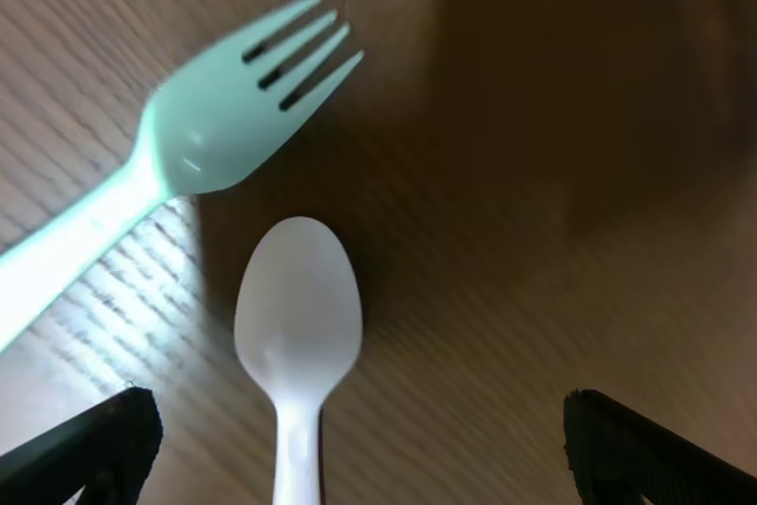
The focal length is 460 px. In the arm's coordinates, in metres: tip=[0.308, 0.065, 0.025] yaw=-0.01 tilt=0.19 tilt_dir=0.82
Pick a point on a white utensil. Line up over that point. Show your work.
White utensil: at (299, 314)
Spot straight below the gripper: (336, 332)
Offset right in the picture ≈ -0.010 m
Offset up in the picture ≈ 0.006 m
Picture right, in the arm's axes = (cos(yaw), sin(yaw)) = (cos(-0.01), sin(-0.01)) = (1.000, -0.010)
Picture up, in the arm's axes = (-sin(yaw), cos(yaw)) = (0.010, 1.000)
Move = offset right · picture right + offset up · picture up = -0.010 · (1.000, -0.010) + 0.006 · (0.010, 1.000) = (-0.010, 0.006) m
Target = tip + move = (0.308, 0.065) + (-0.010, 0.006) = (0.298, 0.071) m
Length of the move = √((-0.010)² + 0.006²) = 0.012 m
Lined up before the move (within 0.02 m)? 0.012 < 0.02, so yes
